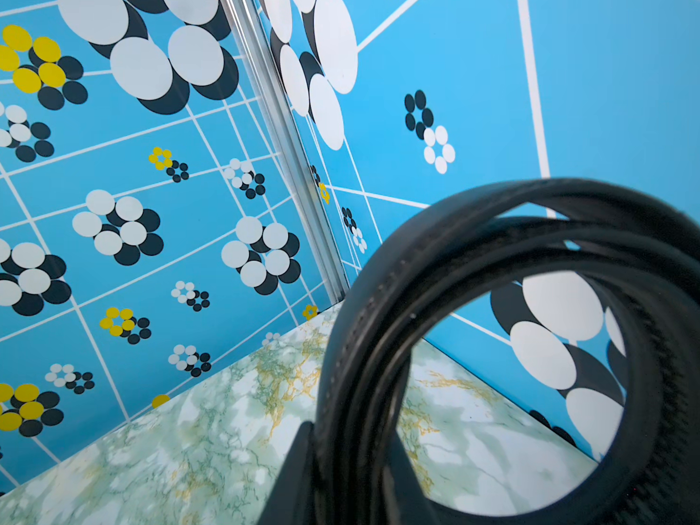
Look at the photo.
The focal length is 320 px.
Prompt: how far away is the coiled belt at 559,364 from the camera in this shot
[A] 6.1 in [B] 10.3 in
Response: [B] 10.3 in

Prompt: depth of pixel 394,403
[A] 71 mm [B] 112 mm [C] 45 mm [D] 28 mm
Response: [A] 71 mm

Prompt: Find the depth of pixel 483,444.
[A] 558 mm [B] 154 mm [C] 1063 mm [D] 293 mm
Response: [D] 293 mm

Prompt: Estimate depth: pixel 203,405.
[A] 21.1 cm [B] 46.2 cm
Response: [B] 46.2 cm

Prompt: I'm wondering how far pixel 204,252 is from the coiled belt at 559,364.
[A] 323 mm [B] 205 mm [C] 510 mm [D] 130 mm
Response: [C] 510 mm

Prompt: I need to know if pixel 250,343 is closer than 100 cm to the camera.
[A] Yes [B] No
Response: [A] Yes

